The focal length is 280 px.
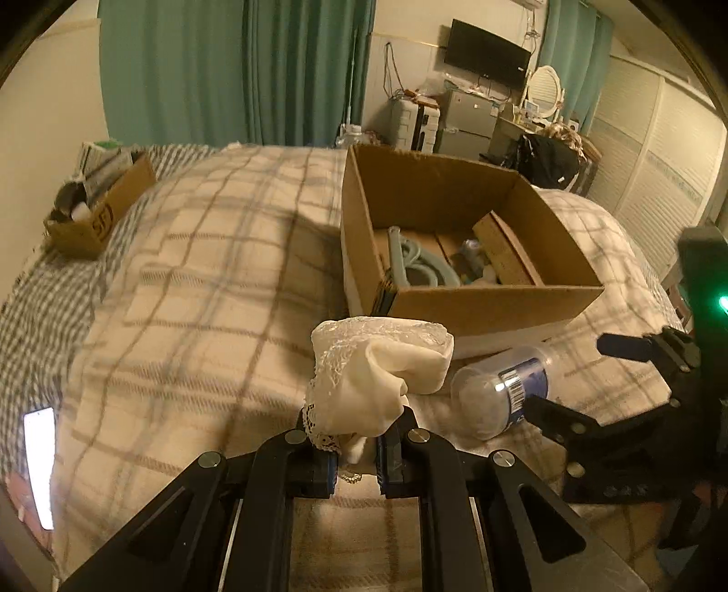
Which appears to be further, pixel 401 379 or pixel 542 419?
pixel 542 419

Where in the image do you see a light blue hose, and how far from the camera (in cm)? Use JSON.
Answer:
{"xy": [414, 264], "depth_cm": 24.5}

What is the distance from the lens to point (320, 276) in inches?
9.78

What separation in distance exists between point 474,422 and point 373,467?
0.139 meters

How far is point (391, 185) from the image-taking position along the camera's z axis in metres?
0.278

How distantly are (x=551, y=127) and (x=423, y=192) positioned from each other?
1.522m

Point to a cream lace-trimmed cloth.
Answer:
(377, 369)

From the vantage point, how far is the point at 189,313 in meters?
0.174

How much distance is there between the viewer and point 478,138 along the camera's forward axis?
5.224 feet

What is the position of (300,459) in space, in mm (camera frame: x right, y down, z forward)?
(-16, 43, 73)

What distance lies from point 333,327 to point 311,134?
7.704 ft

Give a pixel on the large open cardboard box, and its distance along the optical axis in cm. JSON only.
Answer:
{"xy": [478, 300], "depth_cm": 14.9}

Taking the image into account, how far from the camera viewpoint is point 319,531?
10.0 centimetres

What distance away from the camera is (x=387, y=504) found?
123mm

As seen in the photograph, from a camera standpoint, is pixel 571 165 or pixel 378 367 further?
pixel 571 165

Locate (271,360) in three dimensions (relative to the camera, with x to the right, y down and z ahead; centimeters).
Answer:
(-5.1, 3.1, 16.9)

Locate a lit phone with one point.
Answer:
(38,464)

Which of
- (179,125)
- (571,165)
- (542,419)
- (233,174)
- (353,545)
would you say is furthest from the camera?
(571,165)

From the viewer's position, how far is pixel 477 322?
6.58 inches

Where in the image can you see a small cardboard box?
[96, 216]

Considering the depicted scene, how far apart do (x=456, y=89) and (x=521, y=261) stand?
1985 millimetres

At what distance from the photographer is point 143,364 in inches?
5.46

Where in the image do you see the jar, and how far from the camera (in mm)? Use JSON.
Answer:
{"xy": [500, 391], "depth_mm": 166}
